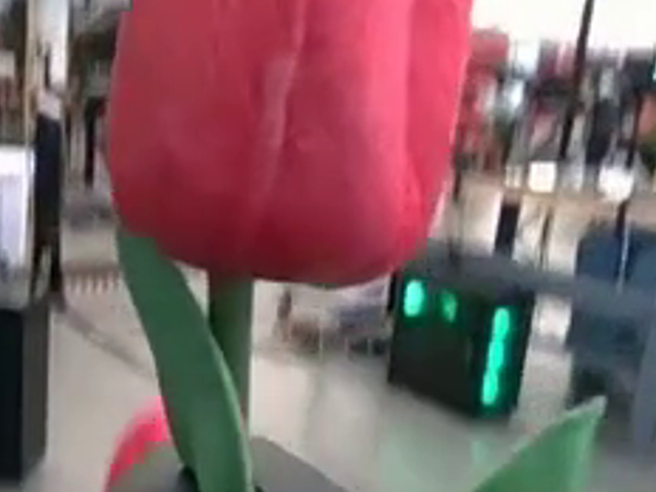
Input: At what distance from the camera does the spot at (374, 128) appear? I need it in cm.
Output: 9.0 cm
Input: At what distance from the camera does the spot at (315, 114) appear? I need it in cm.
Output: 8.7 cm
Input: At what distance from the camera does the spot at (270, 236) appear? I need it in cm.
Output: 8.8 cm
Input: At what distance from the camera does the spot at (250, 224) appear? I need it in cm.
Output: 8.8 cm
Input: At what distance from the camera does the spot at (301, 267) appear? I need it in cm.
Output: 9.0 cm
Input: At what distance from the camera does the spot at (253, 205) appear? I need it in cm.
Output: 8.7 cm
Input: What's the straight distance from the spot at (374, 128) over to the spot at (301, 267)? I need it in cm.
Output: 1.4 cm
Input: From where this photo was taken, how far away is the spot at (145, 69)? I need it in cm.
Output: 8.7 cm
